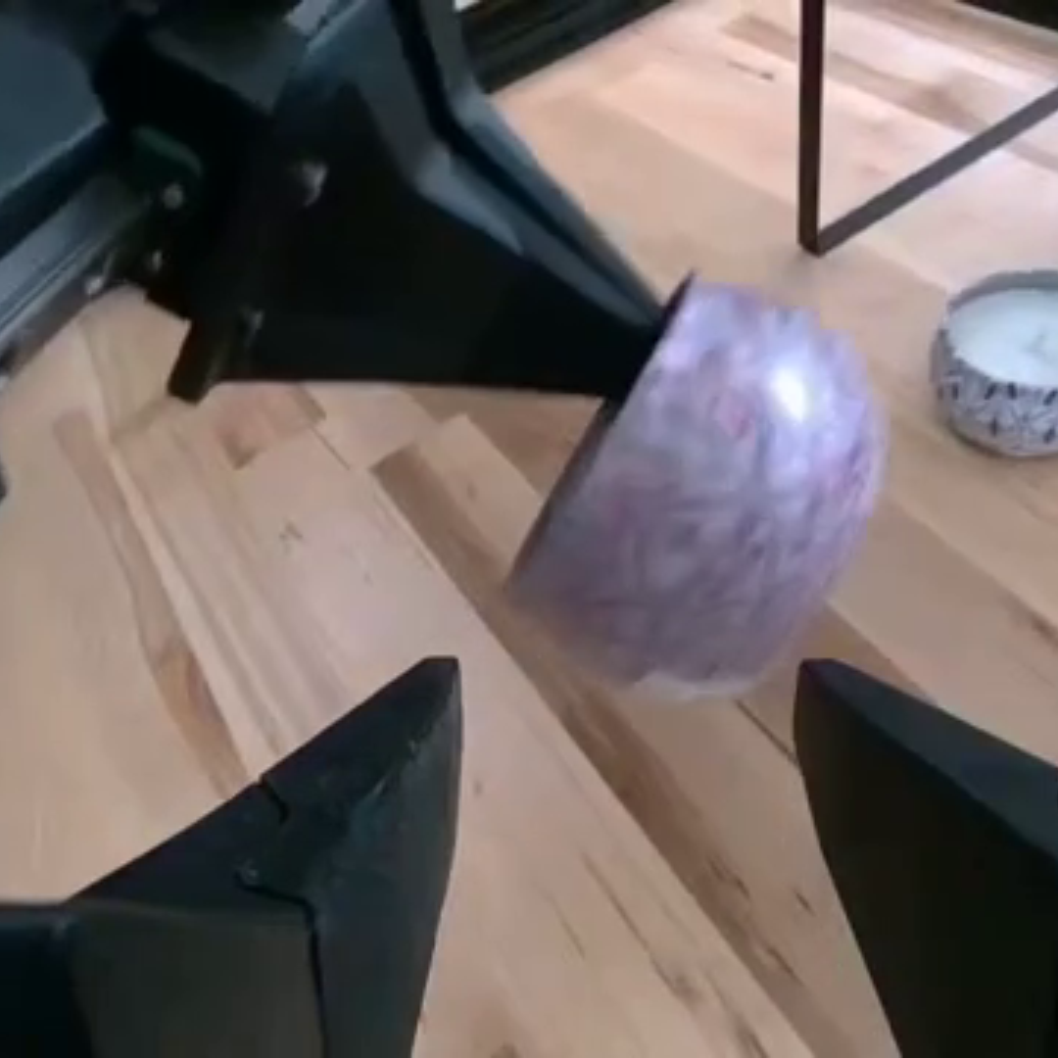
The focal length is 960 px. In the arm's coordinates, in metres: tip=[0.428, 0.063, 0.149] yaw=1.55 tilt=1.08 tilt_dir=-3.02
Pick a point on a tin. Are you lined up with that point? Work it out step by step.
Tin: pixel (700, 486)
Where the gripper would land if it went straight down: (779, 1028)
Error right in the picture ~ 0.010 m, ignoring height (the point only appears left of the landing spot because of the viewpoint)
Error up in the picture ~ 0.023 m
Picture right, in the arm's axes = (cos(yaw), sin(yaw)) = (cos(1.55), sin(1.55)) = (0.021, 1.000)
Picture up, in the arm's axes = (-sin(yaw), cos(yaw)) = (-1.000, 0.021)
Move = error right * picture right + error up * picture up = 0.010 * (0.021, 1.000) + 0.023 * (-1.000, 0.021) = (-0.023, 0.010) m
Goal = tip + move = (0.428, 0.063) + (-0.023, 0.010) = (0.405, 0.073) m
Length of the move = sqrt((-0.023)**2 + 0.010**2) = 0.025 m
Lined up (within 0.02 m)? 0.025 >= 0.02, so no
